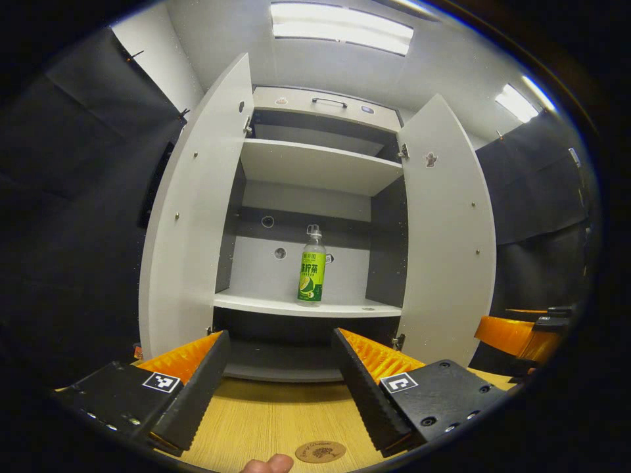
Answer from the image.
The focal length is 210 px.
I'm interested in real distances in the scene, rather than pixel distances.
As the crow flies, pixel (165,298) to pixel (193,139) is 21.1 cm.
The camera sees pixel (193,139) at a depth of 19.6 cm.
The distance from the camera to pixel (165,298) is 16.7 cm.
Depth comparison of pixel (246,318) and pixel (443,159): the farther is pixel (246,318).
Of pixel (405,186) and pixel (420,326), the one sitting further away is pixel (405,186).
Relative to the camera, pixel (231,137) sits at a depth of 35.8 cm.
